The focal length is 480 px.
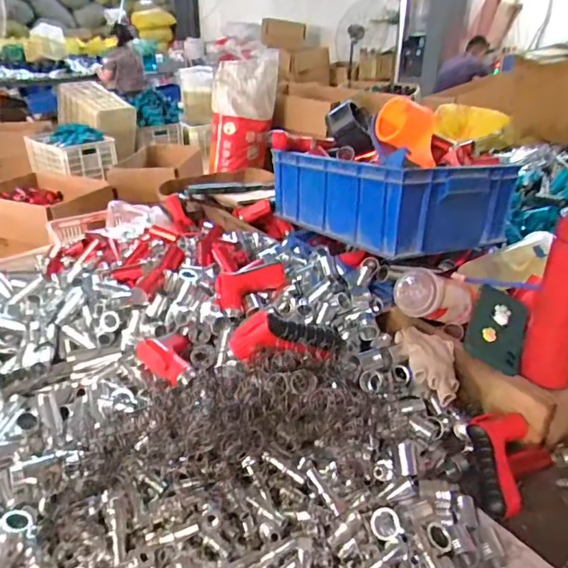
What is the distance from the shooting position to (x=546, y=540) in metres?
0.541

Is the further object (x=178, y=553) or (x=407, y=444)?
(x=407, y=444)

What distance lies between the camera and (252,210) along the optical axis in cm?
106.6

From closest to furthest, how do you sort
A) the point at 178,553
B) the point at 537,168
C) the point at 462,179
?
1. the point at 178,553
2. the point at 462,179
3. the point at 537,168

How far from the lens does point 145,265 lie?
845 millimetres

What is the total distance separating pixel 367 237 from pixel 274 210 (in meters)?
0.306

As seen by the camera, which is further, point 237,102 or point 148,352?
point 237,102

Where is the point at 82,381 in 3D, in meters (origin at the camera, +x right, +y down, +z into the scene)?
(-0.282, 0.137, 0.673)

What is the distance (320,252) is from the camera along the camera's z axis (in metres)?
0.860

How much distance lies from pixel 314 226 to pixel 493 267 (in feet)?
1.098

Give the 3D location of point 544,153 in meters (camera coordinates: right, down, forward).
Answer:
(0.792, -0.396, 1.461)

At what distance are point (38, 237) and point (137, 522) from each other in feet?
6.931

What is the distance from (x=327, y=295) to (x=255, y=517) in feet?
1.178

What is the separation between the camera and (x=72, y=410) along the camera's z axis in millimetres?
598

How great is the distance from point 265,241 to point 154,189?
183.2cm

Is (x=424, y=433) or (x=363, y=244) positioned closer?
(x=424, y=433)

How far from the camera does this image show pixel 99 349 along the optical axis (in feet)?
2.403

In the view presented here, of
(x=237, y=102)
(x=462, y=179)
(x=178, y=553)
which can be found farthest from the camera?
(x=237, y=102)

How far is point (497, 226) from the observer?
86.0 centimetres

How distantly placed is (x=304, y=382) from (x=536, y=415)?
311 millimetres

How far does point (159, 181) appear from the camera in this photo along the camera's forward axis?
2702 millimetres

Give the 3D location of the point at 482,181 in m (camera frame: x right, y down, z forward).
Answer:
(0.328, -0.169, 0.796)

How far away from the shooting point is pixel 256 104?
9.045ft
